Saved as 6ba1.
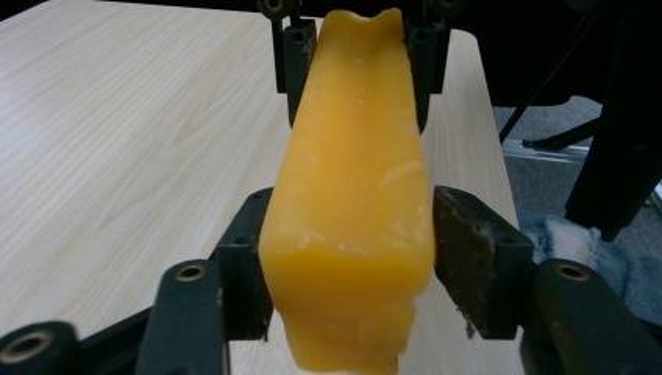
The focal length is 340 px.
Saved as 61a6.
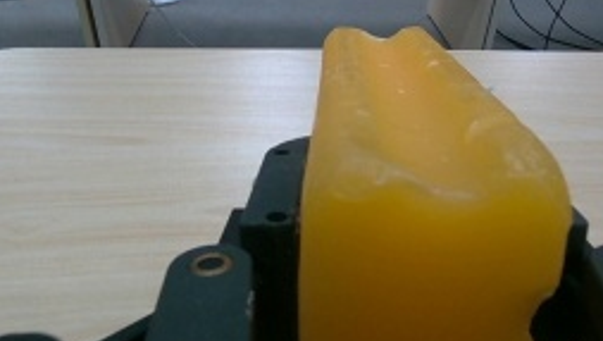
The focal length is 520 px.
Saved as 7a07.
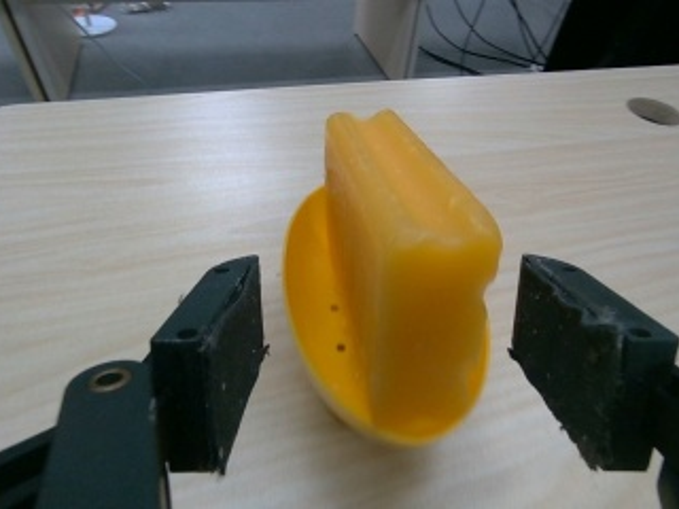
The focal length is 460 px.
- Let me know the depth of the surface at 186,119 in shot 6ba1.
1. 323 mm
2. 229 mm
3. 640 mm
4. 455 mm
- 1. 323 mm
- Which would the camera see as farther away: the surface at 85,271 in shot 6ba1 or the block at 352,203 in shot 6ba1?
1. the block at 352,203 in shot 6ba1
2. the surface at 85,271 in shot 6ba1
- 2. the surface at 85,271 in shot 6ba1
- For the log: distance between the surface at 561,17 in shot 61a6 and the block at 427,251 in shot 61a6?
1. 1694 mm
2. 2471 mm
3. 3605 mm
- 2. 2471 mm
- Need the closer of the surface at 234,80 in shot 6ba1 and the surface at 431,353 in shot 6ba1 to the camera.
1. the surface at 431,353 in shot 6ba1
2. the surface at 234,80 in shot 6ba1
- 1. the surface at 431,353 in shot 6ba1
